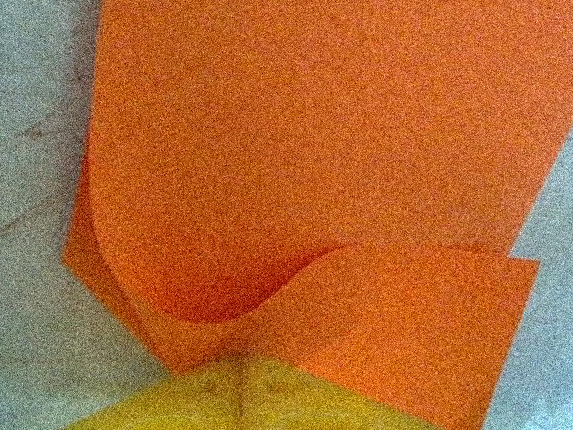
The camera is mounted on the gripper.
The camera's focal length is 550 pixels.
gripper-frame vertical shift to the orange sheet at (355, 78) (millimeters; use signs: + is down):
-51
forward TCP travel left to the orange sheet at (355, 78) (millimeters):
9
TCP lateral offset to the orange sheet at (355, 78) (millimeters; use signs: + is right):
16
